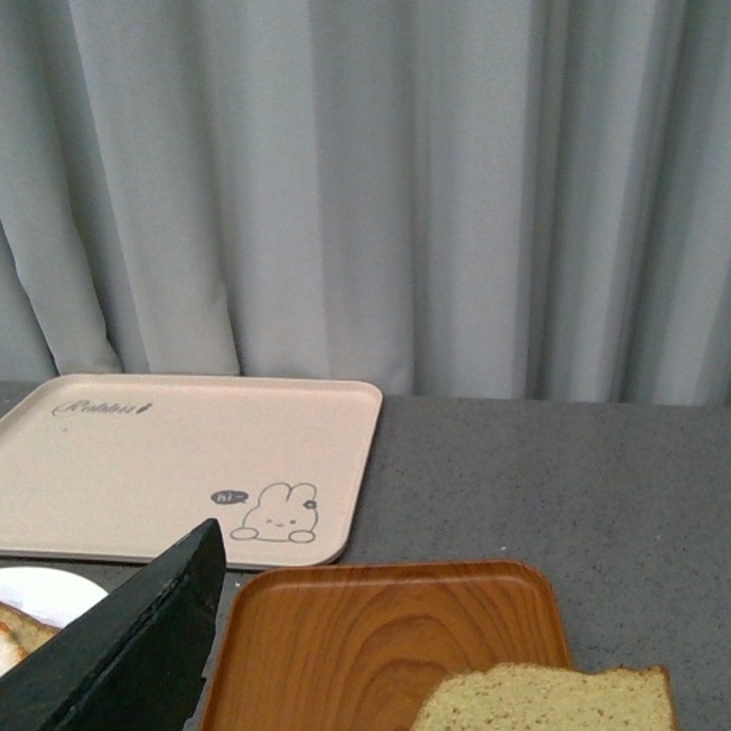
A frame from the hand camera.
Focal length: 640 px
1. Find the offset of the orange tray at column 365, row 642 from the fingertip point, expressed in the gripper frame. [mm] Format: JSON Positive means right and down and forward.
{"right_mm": -46, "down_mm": 283, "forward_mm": 204}
